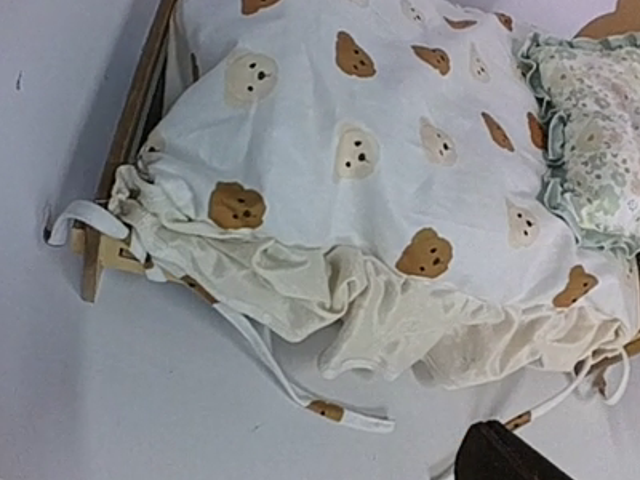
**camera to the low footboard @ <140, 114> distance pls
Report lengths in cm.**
roughly 33.0cm

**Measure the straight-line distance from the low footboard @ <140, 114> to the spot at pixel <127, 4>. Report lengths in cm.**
roughly 27.1cm

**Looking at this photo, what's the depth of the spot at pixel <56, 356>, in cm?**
roughly 34.2cm

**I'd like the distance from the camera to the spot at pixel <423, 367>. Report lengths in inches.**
roughly 18.0in

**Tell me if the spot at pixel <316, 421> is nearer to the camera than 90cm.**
yes

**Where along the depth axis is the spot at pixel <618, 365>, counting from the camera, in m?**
roughly 0.558m

